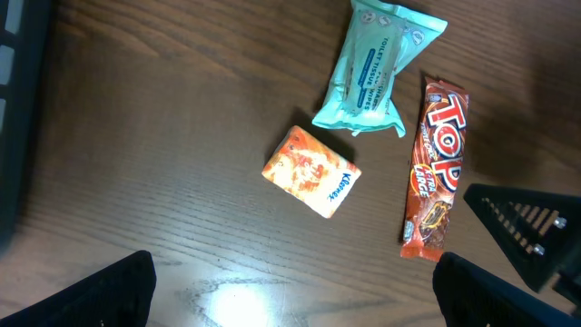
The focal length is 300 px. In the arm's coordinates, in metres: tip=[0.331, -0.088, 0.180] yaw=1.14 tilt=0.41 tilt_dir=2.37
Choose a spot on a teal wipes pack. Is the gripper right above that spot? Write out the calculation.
Teal wipes pack: pixel (392, 32)
Where the gripper would land: (263, 186)
Offset right in the picture ≈ 0.104 m
Offset up in the picture ≈ 0.133 m
Picture right, in the arm's axes = (cos(yaw), sin(yaw)) = (cos(1.14), sin(1.14)) = (0.418, 0.909)
Picture up, in the arm's axes = (-sin(yaw), cos(yaw)) = (-0.909, 0.418)
Move = offset right × picture right + offset up × picture up = 0.104 × (0.418, 0.909) + 0.133 × (-0.909, 0.418) = (-0.077, 0.150) m
New position = tip + move = (0.331, -0.088) + (-0.077, 0.150) = (0.254, 0.062) m
Distance to move = √((-0.077)² + 0.150²) = 0.169 m
Lined up (within 0.02 m)? 0.169 ≥ 0.02, so no
